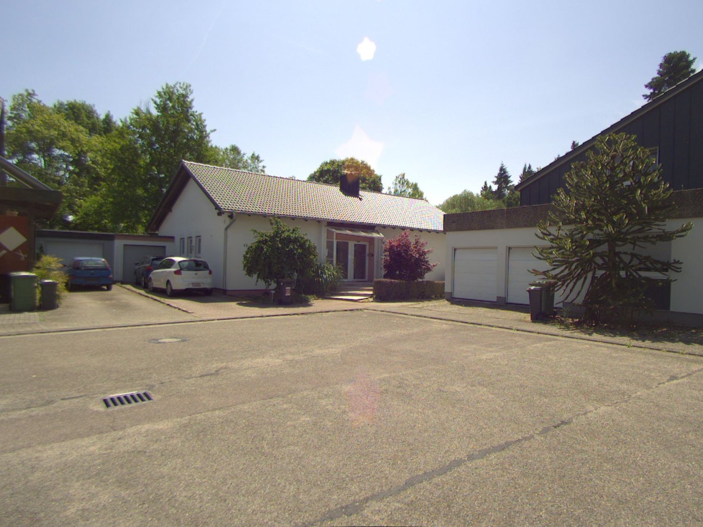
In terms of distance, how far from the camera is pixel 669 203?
38.2ft

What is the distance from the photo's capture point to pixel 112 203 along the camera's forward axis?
41107 mm

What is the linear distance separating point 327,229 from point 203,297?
6.91m

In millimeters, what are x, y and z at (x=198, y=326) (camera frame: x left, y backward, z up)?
(3823, -11126, -1508)

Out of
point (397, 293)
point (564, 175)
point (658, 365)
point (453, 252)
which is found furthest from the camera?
point (397, 293)

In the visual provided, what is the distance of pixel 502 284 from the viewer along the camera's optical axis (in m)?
16.3

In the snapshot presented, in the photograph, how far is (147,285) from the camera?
65.7 ft

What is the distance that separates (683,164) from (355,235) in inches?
575

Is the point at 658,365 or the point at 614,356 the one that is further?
the point at 614,356

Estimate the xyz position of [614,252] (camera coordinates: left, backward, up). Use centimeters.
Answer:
(-751, -1191, 30)

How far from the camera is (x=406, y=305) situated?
645 inches

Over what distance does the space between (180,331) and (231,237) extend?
979 cm

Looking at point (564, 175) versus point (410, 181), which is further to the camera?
point (410, 181)

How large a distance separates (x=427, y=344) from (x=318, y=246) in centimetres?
1358

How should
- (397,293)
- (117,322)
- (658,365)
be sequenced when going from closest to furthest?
(658,365)
(117,322)
(397,293)

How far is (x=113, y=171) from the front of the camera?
38.2m

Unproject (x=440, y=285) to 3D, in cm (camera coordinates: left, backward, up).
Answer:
(-457, -2197, -108)

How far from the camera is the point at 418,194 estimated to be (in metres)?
60.6

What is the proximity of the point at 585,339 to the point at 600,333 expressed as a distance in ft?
2.95

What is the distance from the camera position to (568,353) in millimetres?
7764

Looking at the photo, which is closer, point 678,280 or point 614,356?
point 614,356

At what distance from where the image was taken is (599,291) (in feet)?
37.7

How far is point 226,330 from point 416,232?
1745 cm
